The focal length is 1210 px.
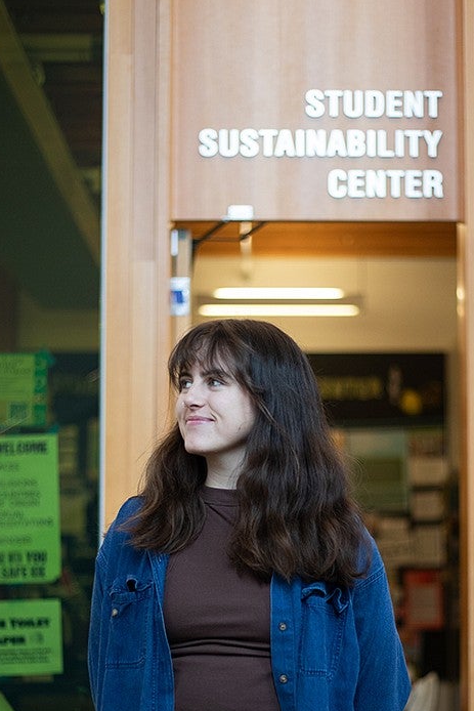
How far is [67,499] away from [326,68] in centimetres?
160

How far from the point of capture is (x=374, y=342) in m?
8.06

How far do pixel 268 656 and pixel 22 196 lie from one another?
2.01 metres

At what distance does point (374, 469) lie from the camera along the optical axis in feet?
26.7

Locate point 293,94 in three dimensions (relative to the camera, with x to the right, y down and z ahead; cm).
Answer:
(18, -83, 384)

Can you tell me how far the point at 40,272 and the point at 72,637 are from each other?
116cm

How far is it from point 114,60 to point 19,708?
2072mm

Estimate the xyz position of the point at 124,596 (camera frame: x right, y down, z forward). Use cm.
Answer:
(-23, 50, 249)

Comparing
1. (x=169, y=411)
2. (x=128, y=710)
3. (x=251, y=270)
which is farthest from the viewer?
(x=251, y=270)

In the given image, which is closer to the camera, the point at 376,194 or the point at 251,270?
the point at 376,194

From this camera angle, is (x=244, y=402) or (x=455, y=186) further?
(x=455, y=186)

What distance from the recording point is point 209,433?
2495 millimetres

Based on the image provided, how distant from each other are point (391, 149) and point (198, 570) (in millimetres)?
1847

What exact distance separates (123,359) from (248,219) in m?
0.59

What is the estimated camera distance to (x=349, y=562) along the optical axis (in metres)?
2.49

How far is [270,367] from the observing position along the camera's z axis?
254 centimetres

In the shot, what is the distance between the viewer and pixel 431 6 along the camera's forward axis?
3.90m

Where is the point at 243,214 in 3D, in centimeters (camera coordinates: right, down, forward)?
(2, -44, 382)

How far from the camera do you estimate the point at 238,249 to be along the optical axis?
15.2 feet

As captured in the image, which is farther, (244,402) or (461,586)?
(461,586)

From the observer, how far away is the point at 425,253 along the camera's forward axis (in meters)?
6.19

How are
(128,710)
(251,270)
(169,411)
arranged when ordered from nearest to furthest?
1. (128,710)
2. (169,411)
3. (251,270)

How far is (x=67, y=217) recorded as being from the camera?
3.86m
